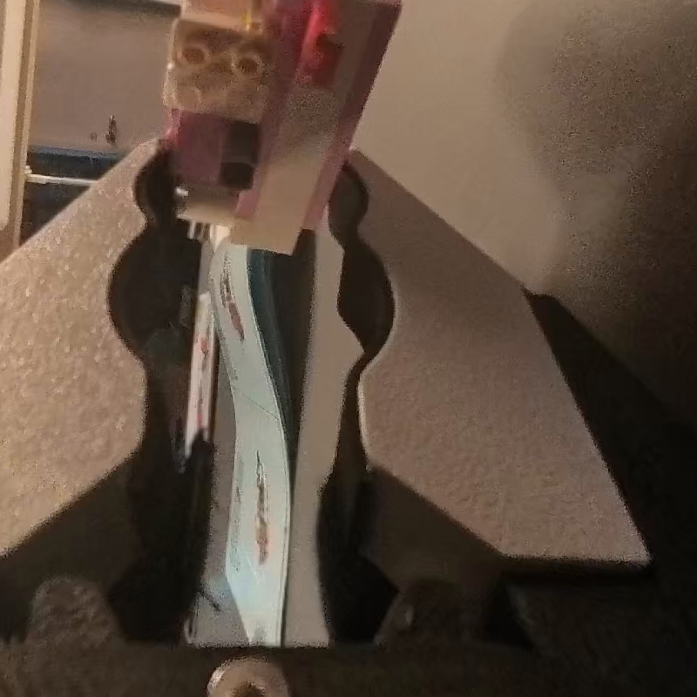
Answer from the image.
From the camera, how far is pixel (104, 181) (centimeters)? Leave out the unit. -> 11.0
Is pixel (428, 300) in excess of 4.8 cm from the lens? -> yes
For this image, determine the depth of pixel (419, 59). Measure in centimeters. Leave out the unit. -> 17.9
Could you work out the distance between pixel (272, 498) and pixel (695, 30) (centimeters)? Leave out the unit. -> 25.1
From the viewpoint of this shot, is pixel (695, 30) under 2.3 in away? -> no
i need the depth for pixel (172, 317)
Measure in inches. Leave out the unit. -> 90.0
